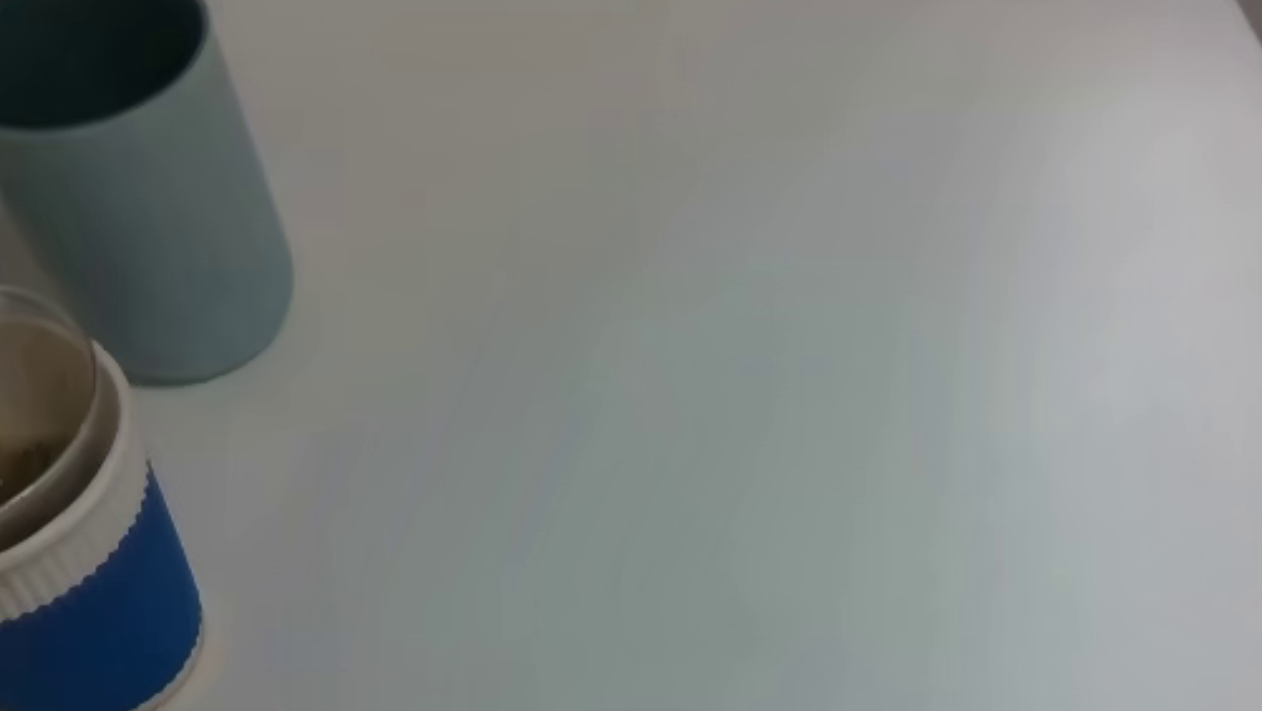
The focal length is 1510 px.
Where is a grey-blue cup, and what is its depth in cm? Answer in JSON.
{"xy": [122, 170], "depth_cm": 38.7}
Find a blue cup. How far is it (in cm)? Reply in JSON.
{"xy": [41, 578], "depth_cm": 32.5}
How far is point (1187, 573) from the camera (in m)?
0.404
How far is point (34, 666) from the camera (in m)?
0.351
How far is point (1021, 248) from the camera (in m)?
0.484
